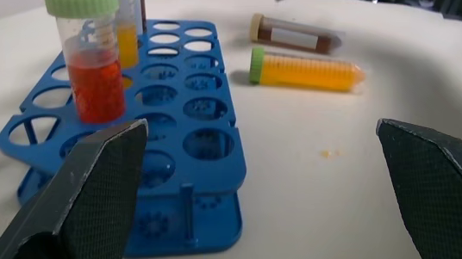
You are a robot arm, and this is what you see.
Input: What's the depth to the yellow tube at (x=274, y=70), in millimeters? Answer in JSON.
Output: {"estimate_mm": 337}
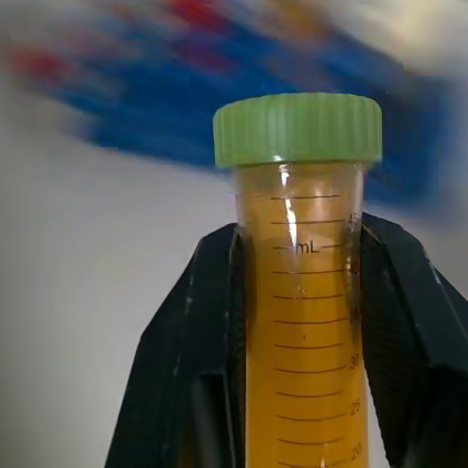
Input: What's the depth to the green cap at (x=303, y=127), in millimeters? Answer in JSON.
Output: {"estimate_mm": 81}
